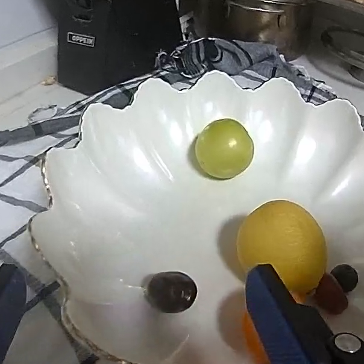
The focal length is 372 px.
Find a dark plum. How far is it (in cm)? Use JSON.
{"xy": [171, 292], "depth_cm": 20.7}
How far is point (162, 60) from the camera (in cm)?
46.3
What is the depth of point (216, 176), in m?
0.302
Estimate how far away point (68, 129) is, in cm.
38.1
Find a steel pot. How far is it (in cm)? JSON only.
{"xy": [248, 10], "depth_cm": 45.9}
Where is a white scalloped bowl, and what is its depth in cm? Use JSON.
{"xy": [116, 197], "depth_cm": 28.0}
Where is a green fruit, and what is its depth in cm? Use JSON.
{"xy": [223, 148], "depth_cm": 28.6}
